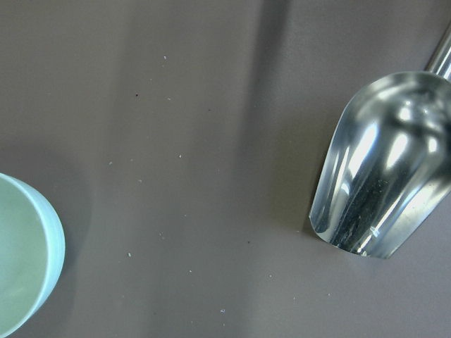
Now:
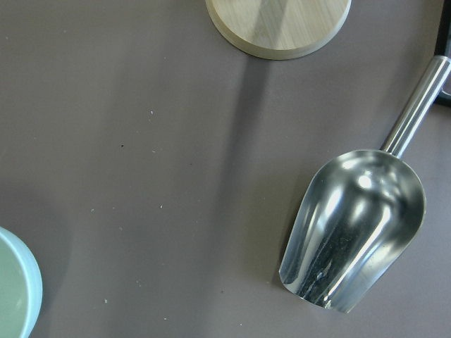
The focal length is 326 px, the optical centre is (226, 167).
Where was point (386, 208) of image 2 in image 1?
[431, 141]
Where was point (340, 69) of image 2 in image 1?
out of view
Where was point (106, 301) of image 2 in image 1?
[129, 254]
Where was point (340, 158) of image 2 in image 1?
[374, 86]
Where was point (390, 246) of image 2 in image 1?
[436, 184]
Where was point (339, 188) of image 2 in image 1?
[374, 123]
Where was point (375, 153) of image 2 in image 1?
[418, 76]
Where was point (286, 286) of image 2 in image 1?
[318, 234]
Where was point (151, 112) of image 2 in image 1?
[165, 57]
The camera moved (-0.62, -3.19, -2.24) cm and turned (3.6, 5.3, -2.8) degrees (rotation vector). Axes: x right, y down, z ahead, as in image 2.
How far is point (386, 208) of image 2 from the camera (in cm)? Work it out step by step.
In image 1: (431, 141)
Lens distortion: small
With the camera's turn undone = (431, 141) rotated by (-3.6, -5.3, 2.8) degrees = (391, 171)
Shift in y = 171 - 208 = -37 px
Pixels from centre = 171 - 167 = 4 px
Depth = (focal length · move down - pixels from centre · move ahead) / shift = (326 · (-3.19) - 4 · (-2.24)) / (-37) = (-1039.94 - (-8.96)) / (-37) = -1030.98 / (-37) = 27.9 cm
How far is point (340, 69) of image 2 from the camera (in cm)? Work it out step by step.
In image 1: out of view, so can't triangulate
Estimated depth ≈ 33.0 cm
